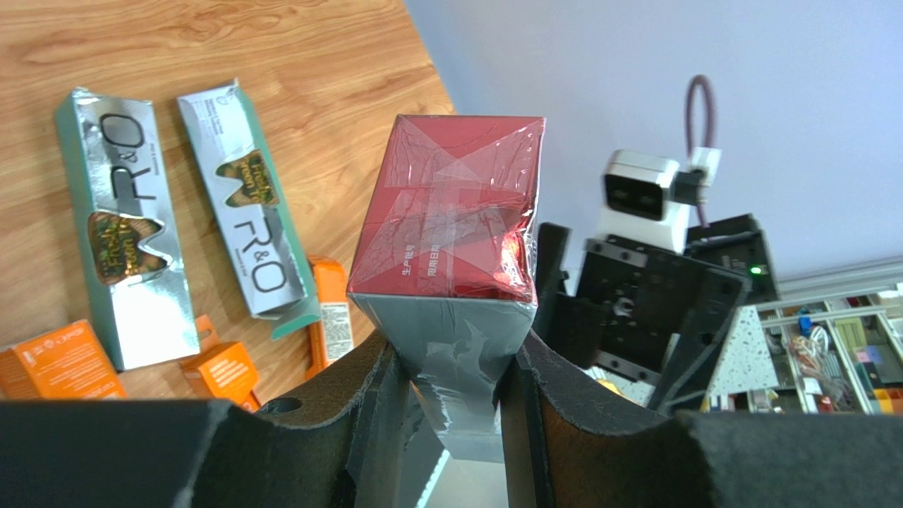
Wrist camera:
What's the overall length of the teal box located at [236, 166] (cm)?
~20.9 cm
Estimate the distance from the camera to the glossy dark red box located at [446, 245]. Measure in cm.
~8.9 cm
Quick check: width of the teal box located at [236, 166] (cm)?
~5.5 cm
Confirm or deny: the glossy dark red box located at [446, 245] is wider than 5 cm.
no
